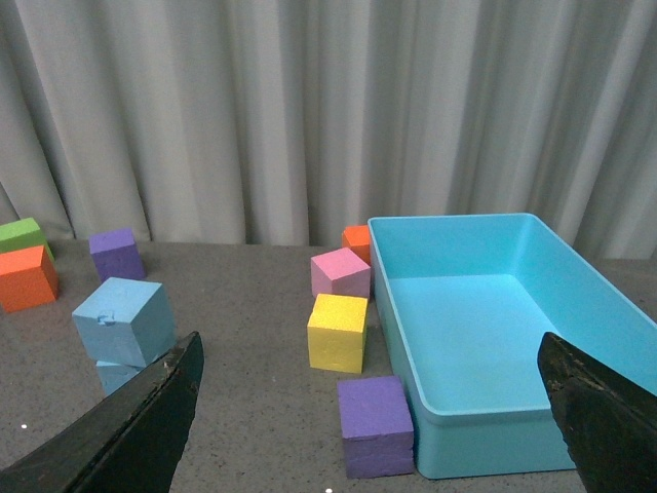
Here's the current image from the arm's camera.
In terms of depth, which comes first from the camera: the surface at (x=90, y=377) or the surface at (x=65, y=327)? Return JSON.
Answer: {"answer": "surface at (x=90, y=377)"}
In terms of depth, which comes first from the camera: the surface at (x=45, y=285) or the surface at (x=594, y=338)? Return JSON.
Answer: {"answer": "surface at (x=594, y=338)"}
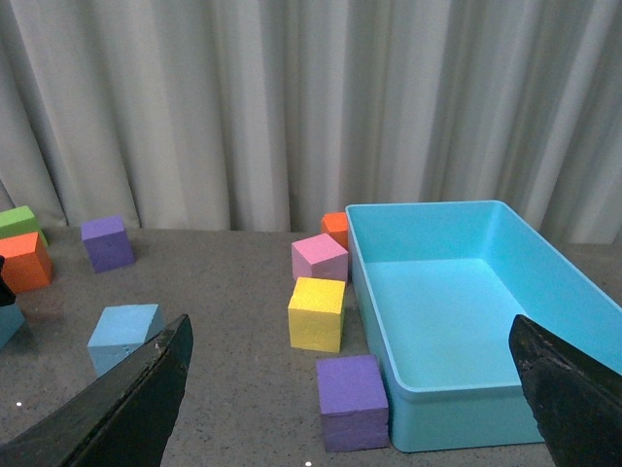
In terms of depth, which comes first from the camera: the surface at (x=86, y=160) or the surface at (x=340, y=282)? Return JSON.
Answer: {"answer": "surface at (x=340, y=282)"}
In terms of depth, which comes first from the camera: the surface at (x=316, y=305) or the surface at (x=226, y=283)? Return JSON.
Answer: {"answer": "surface at (x=316, y=305)"}
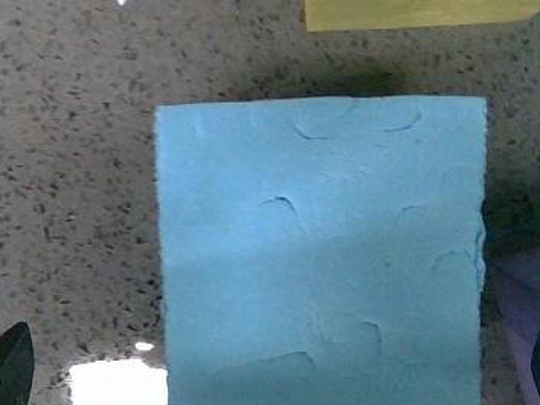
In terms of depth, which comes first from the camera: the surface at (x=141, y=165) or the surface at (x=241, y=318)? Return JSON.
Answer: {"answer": "surface at (x=241, y=318)"}
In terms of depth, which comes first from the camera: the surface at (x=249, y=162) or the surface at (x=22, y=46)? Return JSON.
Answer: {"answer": "surface at (x=249, y=162)"}
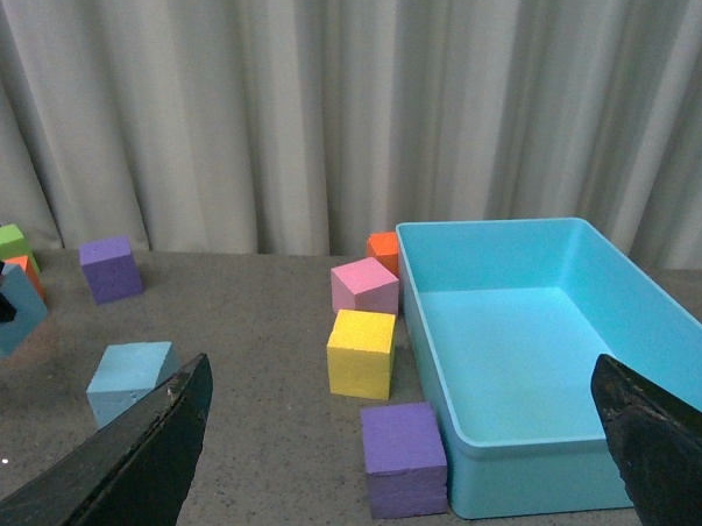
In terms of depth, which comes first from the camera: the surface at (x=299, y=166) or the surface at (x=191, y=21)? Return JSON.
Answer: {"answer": "surface at (x=191, y=21)"}
